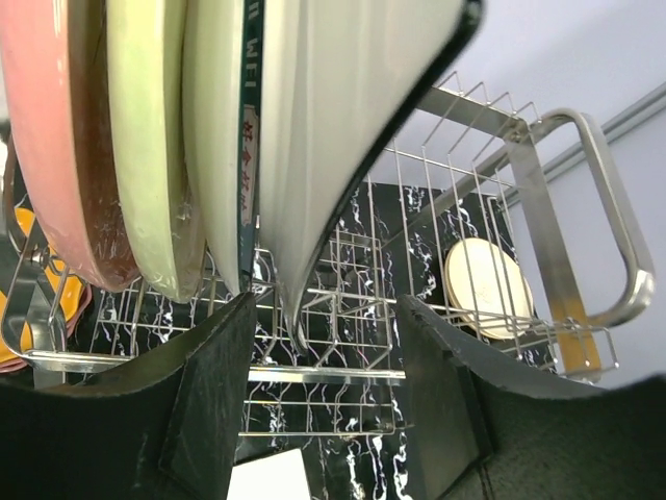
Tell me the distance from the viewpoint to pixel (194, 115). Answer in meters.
Approximately 0.114 m.
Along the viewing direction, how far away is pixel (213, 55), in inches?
4.1 in.
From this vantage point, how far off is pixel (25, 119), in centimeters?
Around 9.9 cm.
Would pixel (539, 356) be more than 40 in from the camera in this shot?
no
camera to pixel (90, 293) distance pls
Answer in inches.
19.3 in.
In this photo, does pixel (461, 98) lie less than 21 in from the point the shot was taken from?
yes
